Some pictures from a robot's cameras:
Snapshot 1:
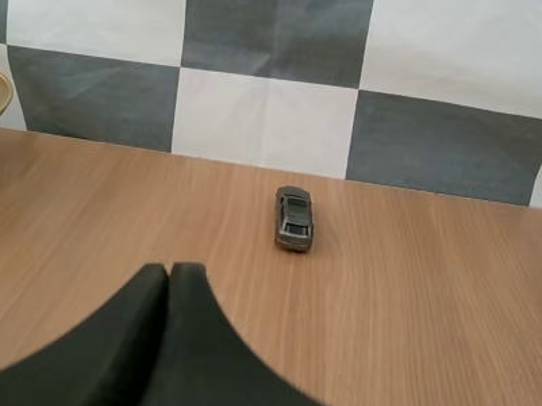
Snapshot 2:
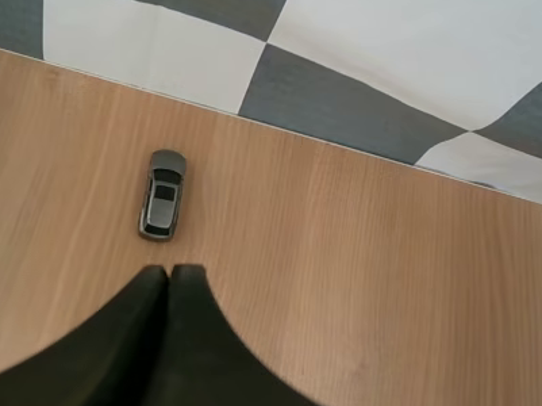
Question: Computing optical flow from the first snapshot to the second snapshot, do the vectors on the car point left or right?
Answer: left

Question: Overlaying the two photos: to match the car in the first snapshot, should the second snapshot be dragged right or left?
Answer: right

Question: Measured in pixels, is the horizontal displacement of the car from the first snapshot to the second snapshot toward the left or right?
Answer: left

